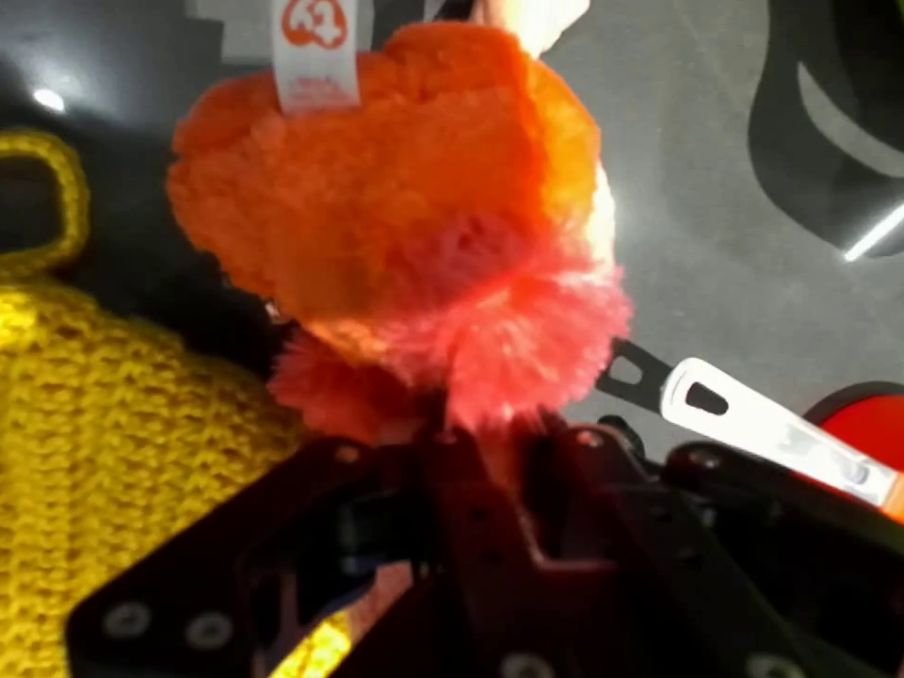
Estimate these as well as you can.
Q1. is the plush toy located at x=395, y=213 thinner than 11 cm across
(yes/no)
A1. yes

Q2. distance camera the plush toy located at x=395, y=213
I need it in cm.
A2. Maybe 12.6 cm.

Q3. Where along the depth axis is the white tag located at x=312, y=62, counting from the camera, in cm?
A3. That's 12.6 cm.

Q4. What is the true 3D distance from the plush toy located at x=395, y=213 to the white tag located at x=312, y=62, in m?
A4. approx 0.031 m

